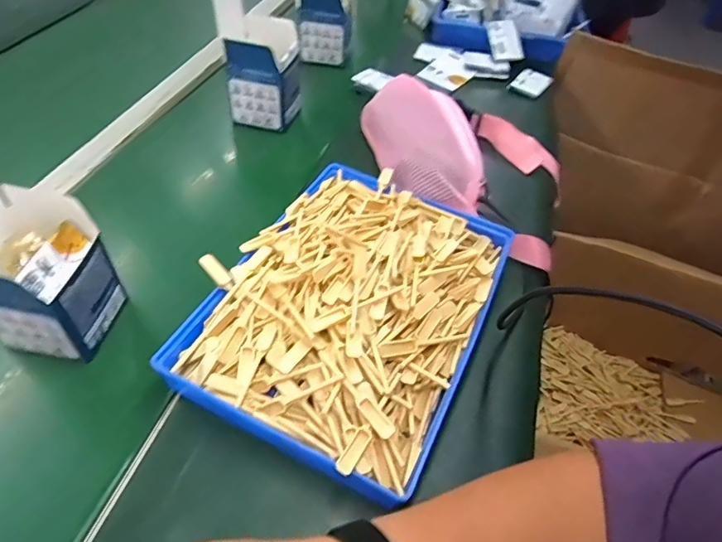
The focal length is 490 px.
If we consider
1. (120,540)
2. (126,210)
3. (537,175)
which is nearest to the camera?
(120,540)

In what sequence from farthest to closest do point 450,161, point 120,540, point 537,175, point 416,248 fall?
point 537,175 > point 450,161 > point 416,248 > point 120,540

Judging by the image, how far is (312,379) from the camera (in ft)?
1.336

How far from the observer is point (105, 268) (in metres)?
0.449

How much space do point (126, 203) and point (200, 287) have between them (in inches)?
12.01

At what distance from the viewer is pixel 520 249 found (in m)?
0.553

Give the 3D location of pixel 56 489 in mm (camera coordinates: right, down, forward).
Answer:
(-298, 214, 480)

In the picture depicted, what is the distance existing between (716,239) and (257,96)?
3.211 feet

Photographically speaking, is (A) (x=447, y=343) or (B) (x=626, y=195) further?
(B) (x=626, y=195)

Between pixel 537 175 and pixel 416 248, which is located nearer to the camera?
pixel 416 248

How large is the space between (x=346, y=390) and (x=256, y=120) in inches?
18.26

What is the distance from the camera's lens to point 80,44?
30.22 inches

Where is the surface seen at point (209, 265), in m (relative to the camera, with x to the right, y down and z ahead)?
(-0.140, -0.005, 0.456)

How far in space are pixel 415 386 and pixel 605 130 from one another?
2.519ft

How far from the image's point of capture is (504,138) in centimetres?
70.0

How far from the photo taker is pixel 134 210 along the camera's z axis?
1319 mm

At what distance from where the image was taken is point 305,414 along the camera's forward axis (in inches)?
15.95

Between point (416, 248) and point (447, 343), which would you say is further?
point (416, 248)

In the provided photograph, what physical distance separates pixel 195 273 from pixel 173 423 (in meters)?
1.062

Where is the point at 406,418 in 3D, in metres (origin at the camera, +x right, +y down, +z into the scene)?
(0.037, 0.119, 0.398)

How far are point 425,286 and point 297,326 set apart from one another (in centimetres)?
12.5

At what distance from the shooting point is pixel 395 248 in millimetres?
475

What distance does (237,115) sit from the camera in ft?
2.315
